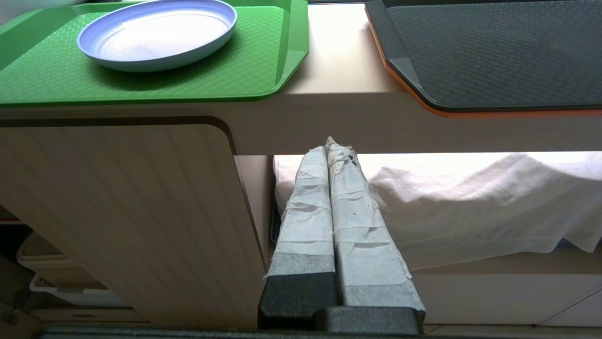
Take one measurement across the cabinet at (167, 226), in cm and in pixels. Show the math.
Real size ≈ 39.4 cm
Edges: (29, 226), (253, 226)
Apparent size = 253 − 29 = 224 px
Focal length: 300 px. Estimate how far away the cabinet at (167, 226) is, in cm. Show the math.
Depth = focal length × real size / apparent size = 300 × 39.4 / 224 = 52.8 cm
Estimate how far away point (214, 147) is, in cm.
37.6
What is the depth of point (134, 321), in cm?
98.0
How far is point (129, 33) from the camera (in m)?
0.418
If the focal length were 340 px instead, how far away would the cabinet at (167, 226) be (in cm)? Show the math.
Depth = focal length × real size / apparent size = 340 × 39.4 / 224 = 59.8 cm
